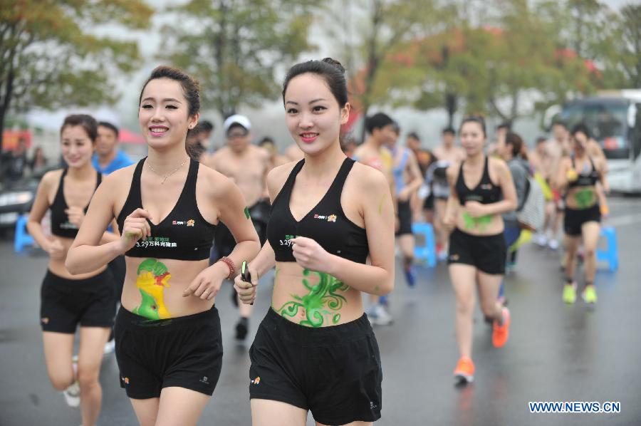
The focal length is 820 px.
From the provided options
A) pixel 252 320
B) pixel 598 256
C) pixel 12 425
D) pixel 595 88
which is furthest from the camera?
pixel 595 88

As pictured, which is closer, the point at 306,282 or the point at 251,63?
the point at 306,282

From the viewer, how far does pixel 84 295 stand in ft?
17.4

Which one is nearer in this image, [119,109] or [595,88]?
[595,88]

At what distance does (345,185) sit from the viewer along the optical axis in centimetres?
341

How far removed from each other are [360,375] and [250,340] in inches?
189

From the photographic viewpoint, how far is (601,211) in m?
10.4

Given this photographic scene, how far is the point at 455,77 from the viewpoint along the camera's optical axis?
3108 cm

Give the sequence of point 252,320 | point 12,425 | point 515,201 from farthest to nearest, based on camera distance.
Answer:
point 252,320
point 515,201
point 12,425

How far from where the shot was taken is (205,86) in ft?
80.2

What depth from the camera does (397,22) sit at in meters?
30.3

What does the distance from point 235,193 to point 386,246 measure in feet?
2.98

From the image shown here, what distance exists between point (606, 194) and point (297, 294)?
8970mm

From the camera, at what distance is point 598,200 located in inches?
408

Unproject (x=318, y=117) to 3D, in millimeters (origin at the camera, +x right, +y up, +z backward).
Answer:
(-7, 393, -3367)

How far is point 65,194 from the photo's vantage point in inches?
217

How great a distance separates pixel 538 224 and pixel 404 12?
21.1 m

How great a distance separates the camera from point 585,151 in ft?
33.8

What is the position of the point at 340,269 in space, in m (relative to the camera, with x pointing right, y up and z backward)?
(0.08, -0.22, -3.16)

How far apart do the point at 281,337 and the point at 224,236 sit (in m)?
5.87

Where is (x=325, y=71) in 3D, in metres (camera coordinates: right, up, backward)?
(0.02, 0.58, -3.40)

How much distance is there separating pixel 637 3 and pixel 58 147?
3879 cm

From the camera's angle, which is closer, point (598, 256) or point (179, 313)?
point (179, 313)
